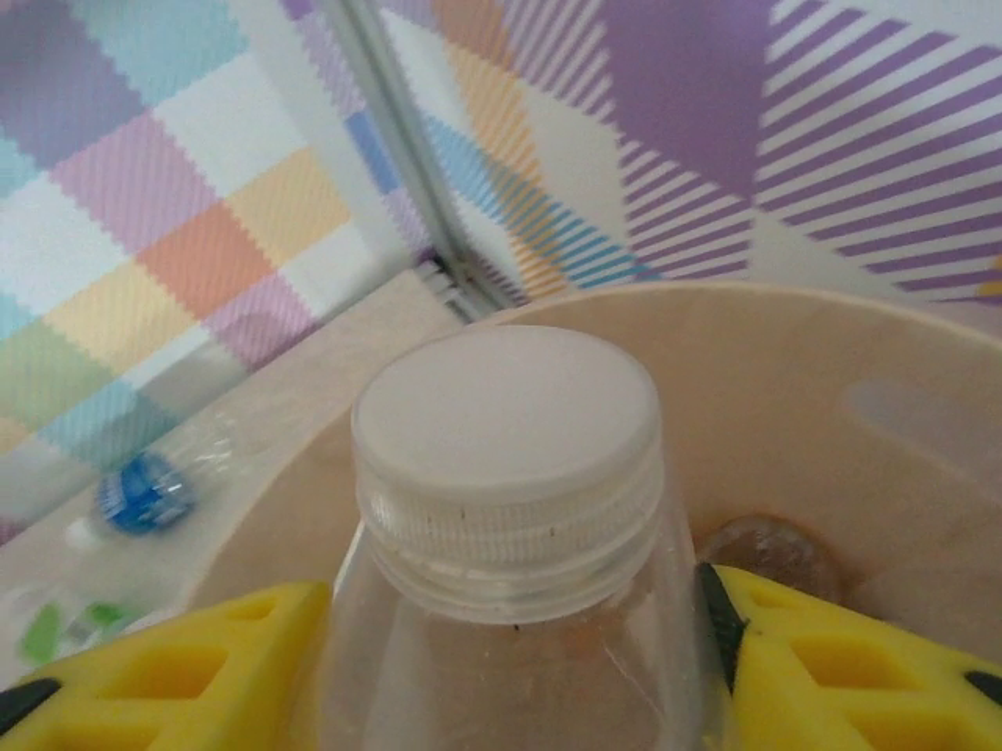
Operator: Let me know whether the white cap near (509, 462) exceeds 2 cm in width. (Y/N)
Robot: Y.
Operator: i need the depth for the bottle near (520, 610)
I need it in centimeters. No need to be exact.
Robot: 7 cm or so.
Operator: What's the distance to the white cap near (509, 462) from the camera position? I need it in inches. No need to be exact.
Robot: Looks like 3 in.
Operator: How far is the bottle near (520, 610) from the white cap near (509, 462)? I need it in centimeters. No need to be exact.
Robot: Best guess: 2 cm.
